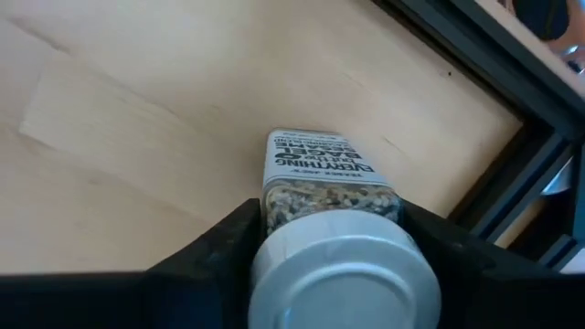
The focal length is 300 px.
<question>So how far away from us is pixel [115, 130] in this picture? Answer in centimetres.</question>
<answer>15.2 centimetres</answer>
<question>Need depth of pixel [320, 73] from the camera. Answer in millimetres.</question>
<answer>154 millimetres</answer>
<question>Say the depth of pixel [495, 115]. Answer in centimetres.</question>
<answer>17.2 centimetres</answer>
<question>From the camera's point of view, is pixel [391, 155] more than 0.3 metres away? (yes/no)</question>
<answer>no</answer>
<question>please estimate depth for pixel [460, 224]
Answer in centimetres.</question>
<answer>18.3 centimetres</answer>
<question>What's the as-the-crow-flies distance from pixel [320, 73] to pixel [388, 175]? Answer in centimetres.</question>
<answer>7.2 centimetres</answer>
